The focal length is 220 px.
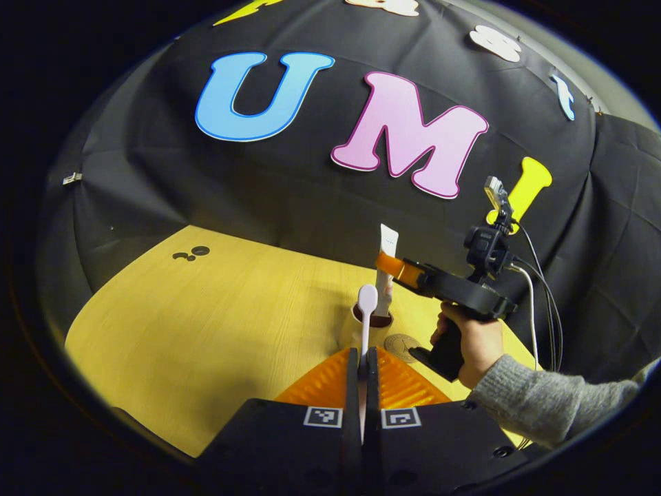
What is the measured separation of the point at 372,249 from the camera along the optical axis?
0.63m

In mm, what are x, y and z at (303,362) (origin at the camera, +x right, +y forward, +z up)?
(-52, 319, -213)

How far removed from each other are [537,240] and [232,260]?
1023 mm

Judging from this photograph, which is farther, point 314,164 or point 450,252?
point 450,252

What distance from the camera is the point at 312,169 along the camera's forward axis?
0.50 metres

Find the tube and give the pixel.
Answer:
[385,265]

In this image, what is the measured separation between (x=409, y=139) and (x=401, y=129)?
0.108 ft

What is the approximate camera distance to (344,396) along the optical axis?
0.08 metres

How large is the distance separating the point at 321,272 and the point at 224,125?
511mm

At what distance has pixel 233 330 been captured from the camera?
13.54 inches

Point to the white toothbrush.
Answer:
(365, 317)

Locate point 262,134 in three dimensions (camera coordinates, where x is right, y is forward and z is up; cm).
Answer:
(-16.9, 43.7, 29.7)

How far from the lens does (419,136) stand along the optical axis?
432 mm

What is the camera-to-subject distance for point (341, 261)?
664mm

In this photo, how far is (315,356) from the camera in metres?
0.34

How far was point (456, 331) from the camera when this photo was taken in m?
0.20

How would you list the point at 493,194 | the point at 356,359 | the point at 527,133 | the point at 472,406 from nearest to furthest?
the point at 472,406 < the point at 356,359 < the point at 493,194 < the point at 527,133

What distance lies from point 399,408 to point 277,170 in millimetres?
550

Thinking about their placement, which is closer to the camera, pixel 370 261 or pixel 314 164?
pixel 314 164
